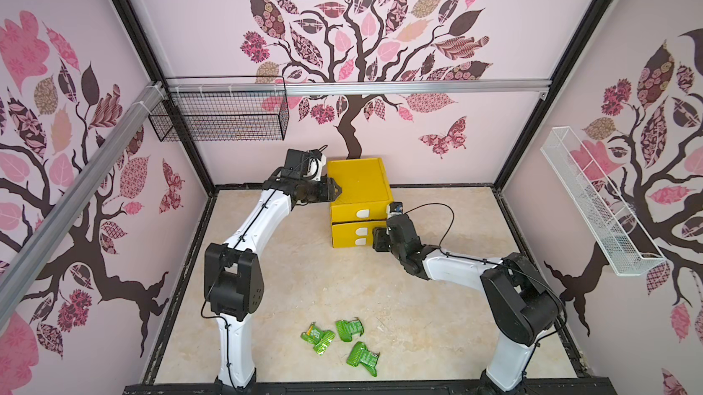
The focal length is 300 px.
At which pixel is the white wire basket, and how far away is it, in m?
(628, 246), 0.664 m
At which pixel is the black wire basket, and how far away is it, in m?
(190, 109), 1.067 m
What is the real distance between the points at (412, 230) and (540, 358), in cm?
51.3
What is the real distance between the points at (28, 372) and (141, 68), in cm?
76.6
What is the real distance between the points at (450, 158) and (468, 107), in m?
0.21
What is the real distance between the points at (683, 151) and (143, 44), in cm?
127.5
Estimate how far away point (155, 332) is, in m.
0.92
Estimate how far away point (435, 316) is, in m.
0.90
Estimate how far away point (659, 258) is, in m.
0.65
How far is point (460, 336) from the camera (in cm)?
86.2
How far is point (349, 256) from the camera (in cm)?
102.6
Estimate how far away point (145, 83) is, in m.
0.87
